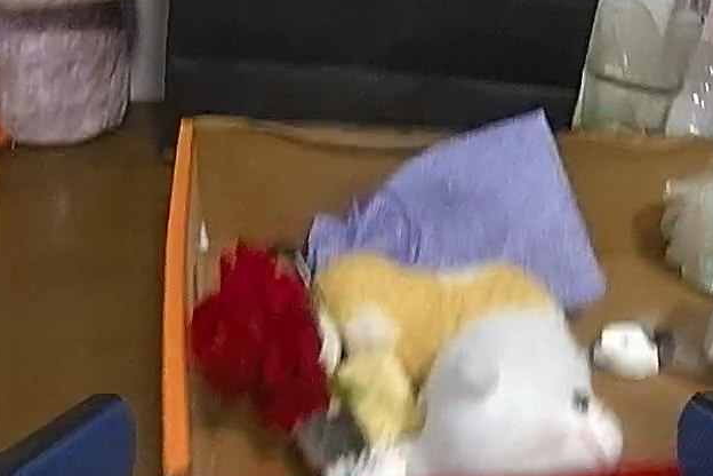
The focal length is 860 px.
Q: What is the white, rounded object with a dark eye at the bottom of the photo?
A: It looks like a white stuffed animal.
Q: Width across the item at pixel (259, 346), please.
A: 4.5 centimetres
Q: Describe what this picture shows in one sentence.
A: A slightly blurry view shows soft toys, a fluffy red item and a purple cloth together in an orange-edged tray or box, with dark blue gripper tips at the lower corners.
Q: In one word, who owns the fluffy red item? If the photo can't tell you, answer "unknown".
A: Unknown
